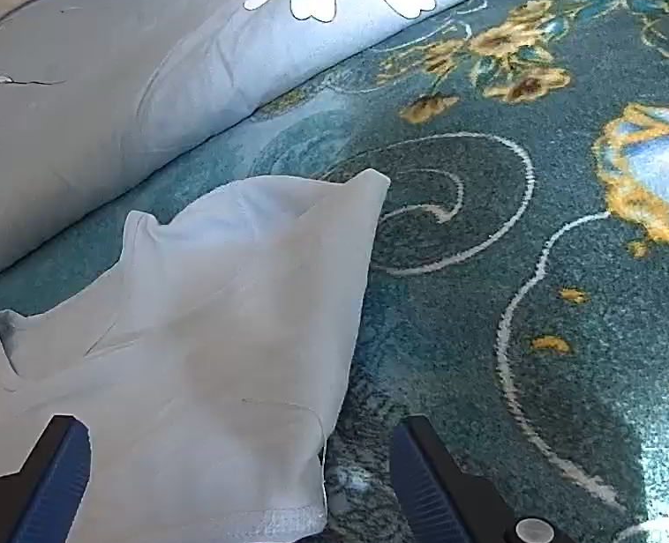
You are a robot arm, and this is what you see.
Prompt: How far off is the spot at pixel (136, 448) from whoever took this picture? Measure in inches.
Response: That's 7 inches.

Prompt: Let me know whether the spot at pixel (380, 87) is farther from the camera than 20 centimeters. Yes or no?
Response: yes

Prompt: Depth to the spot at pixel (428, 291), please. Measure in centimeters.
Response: About 19 centimeters from the camera.

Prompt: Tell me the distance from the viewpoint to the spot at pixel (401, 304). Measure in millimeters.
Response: It's about 190 millimeters away.

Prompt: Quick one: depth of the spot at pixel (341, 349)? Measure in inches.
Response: It's roughly 7 inches from the lens.

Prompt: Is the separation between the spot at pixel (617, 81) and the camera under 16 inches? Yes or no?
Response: yes

